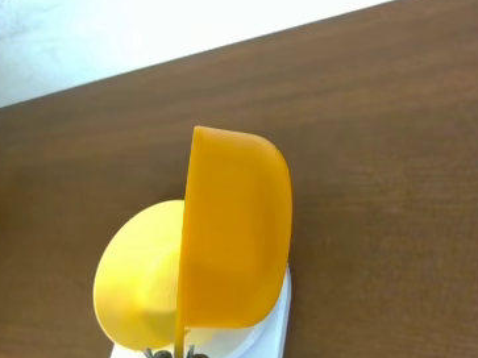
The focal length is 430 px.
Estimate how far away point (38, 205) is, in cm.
59.4
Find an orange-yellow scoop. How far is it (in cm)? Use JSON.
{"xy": [239, 200], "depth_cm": 9.6}
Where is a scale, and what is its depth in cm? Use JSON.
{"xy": [245, 350], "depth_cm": 31.8}
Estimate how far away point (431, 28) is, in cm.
40.3
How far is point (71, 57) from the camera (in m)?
0.65
